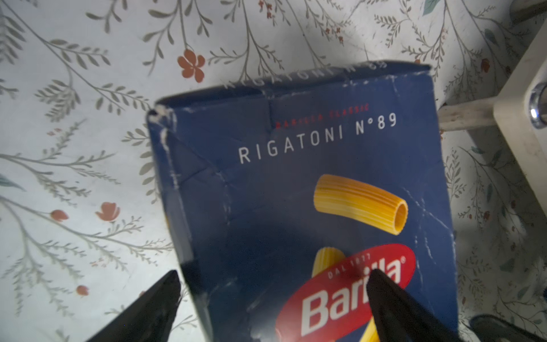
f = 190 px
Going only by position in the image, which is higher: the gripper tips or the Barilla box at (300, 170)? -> the Barilla box at (300, 170)
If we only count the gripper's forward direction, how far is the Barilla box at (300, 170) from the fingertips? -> 0.014 meters
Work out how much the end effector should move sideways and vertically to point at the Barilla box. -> 0.012 meters to the right, 0.050 meters up
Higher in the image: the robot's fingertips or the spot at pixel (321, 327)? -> the robot's fingertips
